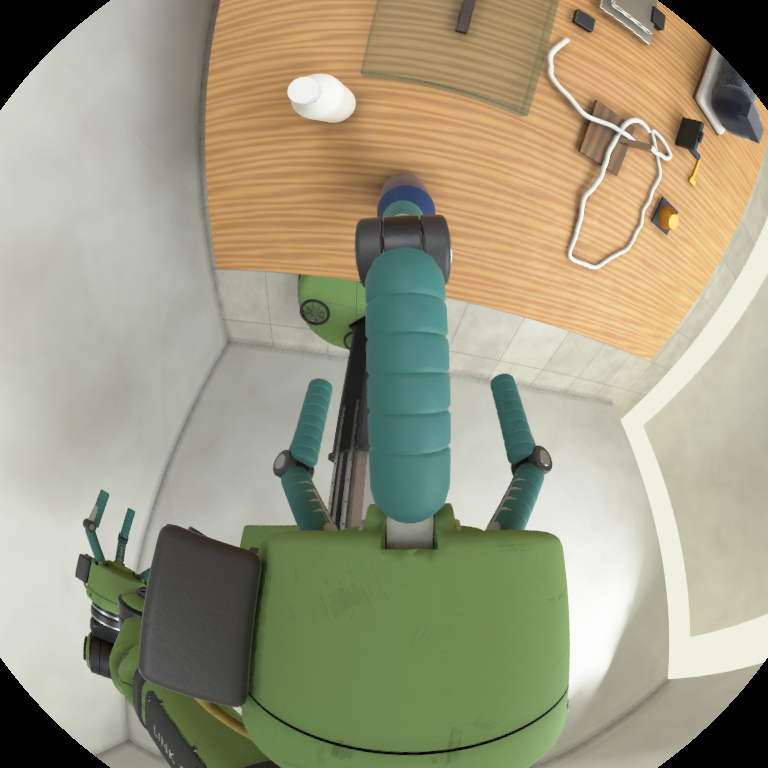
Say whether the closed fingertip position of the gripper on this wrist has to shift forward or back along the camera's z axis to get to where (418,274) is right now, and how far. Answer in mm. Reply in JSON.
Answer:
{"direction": "back", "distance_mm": 90}

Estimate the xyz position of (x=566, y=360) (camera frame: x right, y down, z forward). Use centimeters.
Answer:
(122.1, -15.7, 162.8)

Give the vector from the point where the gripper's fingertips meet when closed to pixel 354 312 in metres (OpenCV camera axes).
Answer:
(-0.138, -0.285, 1.050)

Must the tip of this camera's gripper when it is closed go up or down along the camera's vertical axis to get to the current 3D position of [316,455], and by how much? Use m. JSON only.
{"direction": "down", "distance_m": 0.053}

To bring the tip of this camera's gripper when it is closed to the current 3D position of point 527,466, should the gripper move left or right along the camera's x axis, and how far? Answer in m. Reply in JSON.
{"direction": "right", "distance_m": 0.050}

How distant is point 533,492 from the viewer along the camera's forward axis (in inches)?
3.81

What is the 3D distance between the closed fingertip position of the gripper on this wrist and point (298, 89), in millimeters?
308

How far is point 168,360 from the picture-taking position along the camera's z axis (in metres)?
1.027

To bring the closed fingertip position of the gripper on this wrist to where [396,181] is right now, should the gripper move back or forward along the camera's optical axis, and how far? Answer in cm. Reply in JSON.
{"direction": "forward", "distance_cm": 19.1}

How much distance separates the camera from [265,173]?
378 mm

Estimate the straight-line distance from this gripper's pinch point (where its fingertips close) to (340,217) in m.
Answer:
0.438

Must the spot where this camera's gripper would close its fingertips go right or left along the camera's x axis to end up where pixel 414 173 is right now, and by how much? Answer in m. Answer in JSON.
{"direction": "right", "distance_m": 0.039}

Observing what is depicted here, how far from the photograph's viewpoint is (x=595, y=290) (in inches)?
20.13

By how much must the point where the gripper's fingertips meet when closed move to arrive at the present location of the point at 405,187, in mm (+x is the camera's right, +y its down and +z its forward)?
(14, -217, 155)

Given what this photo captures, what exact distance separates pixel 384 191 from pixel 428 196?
0.060 meters

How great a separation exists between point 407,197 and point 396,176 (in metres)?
0.130

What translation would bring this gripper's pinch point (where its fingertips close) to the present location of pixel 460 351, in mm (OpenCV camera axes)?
(442, -173, 1508)

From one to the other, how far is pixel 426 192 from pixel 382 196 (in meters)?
0.055

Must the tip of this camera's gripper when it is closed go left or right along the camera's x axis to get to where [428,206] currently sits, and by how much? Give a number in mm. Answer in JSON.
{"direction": "right", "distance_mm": 42}

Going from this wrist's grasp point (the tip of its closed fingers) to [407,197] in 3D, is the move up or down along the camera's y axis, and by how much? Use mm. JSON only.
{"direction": "up", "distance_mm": 199}
